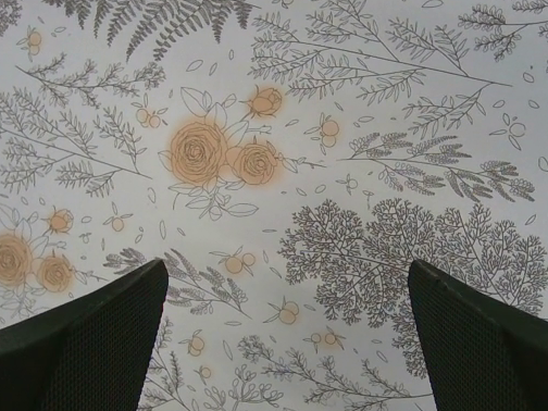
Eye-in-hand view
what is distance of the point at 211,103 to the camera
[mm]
282 millimetres from the camera.
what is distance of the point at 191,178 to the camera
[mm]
286 millimetres from the camera.
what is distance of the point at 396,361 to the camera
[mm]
253 millimetres from the camera.
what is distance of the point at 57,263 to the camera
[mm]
315 millimetres from the camera.
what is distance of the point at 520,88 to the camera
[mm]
234 millimetres from the camera.
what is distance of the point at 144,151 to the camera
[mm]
295 millimetres from the camera.
